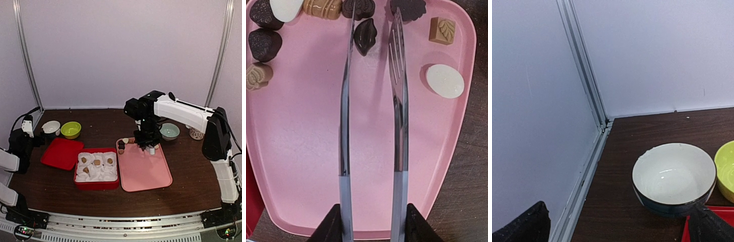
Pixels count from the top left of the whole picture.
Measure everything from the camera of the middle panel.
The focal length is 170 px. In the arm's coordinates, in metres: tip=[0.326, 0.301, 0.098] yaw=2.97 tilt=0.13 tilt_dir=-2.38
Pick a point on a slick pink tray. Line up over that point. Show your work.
Slick pink tray: at (298, 151)
Spot straight below the gripper: (366, 148)
Error right in the picture ≈ -0.071 m
Error up in the picture ≈ 0.000 m
Picture right, in the arm's axes = (cos(yaw), sin(yaw)) = (cos(2.97), sin(2.97)) = (-0.985, 0.171)
Picture up, in the arm's axes = (-sin(yaw), cos(yaw)) = (-0.171, -0.985)
Move = error right × picture right + error up × picture up = -0.071 × (-0.985, 0.171) + 0.000 × (-0.171, -0.985) = (0.070, -0.012) m
New position = tip + move = (0.326, 0.301) + (0.070, -0.012) = (0.396, 0.289) m
Length of the move = √(0.070² + (-0.012)²) = 0.071 m
Lined up before the move (within 0.02 m)? 0.071 ≥ 0.02, so no
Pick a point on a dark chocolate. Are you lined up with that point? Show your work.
Dark chocolate: at (365, 36)
Spot straight below the gripper: (366, 148)
Error right in the picture ≈ 0.001 m
Error up in the picture ≈ 0.104 m
Picture right, in the arm's axes = (cos(yaw), sin(yaw)) = (cos(2.97), sin(2.97)) = (-0.985, 0.171)
Picture up, in the arm's axes = (-sin(yaw), cos(yaw)) = (-0.171, -0.985)
Move = error right × picture right + error up × picture up = 0.001 × (-0.985, 0.171) + 0.104 × (-0.171, -0.985) = (-0.019, -0.102) m
New position = tip + move = (0.326, 0.301) + (-0.019, -0.102) = (0.307, 0.199) m
Length of the move = √((-0.019)² + (-0.102)²) = 0.104 m
Lined up (within 0.02 m)? 0.104 ≥ 0.02, so no
